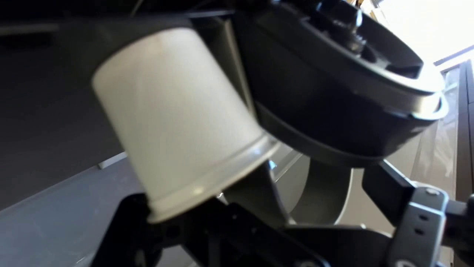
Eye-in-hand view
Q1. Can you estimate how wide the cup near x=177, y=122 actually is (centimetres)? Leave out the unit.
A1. 3.8

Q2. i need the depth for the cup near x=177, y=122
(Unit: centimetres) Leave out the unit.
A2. 7.2

